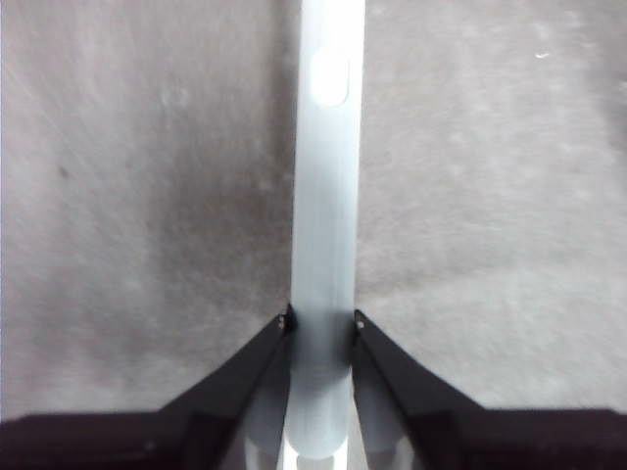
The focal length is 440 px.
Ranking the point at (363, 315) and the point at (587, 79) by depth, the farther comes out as the point at (587, 79).
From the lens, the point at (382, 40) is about 0.284m away.
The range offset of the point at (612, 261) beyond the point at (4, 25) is 0.049m.
